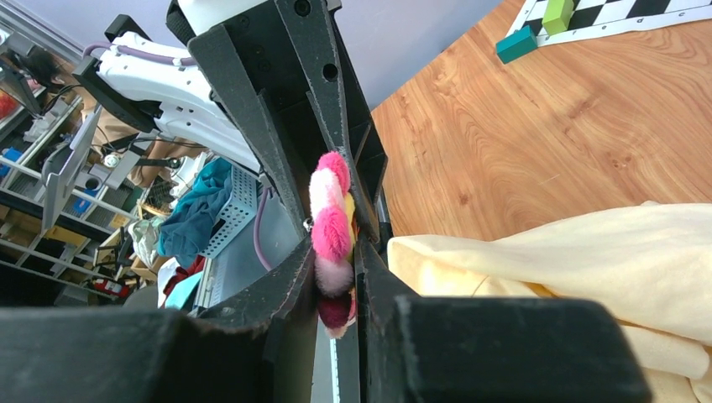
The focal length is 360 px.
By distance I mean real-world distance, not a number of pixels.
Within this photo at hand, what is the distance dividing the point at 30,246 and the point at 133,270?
3.653 meters

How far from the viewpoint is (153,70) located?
1.244 ft

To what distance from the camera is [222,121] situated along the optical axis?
462 millimetres

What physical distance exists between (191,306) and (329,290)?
967mm

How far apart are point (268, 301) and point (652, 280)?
224mm

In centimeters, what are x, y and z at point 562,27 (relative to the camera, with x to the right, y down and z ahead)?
(28.5, -23.3, 48.3)

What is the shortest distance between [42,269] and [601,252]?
5.351 m

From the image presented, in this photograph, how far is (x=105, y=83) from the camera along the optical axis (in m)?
0.414

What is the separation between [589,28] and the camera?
460 mm

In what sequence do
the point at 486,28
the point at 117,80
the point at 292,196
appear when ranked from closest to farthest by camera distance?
the point at 292,196, the point at 117,80, the point at 486,28

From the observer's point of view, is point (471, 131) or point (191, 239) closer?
point (471, 131)

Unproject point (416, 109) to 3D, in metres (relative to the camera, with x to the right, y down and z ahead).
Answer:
(0.114, -0.161, 0.646)

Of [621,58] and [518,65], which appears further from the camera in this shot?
[518,65]

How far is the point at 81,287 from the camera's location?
4.239 meters

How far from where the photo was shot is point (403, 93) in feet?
2.309

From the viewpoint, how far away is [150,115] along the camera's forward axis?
468mm

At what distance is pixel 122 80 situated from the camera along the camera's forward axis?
15.56 inches
